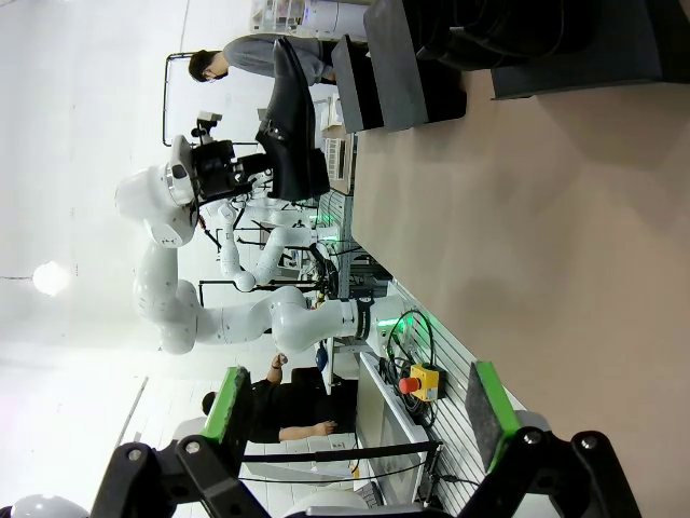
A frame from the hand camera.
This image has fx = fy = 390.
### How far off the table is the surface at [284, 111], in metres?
Its height is 0.266 m.

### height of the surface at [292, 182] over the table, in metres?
It's 0.247 m up.

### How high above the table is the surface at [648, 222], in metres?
It's 0.000 m up.

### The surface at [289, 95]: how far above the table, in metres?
Its height is 0.260 m.

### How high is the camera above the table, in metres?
It's 0.291 m up.

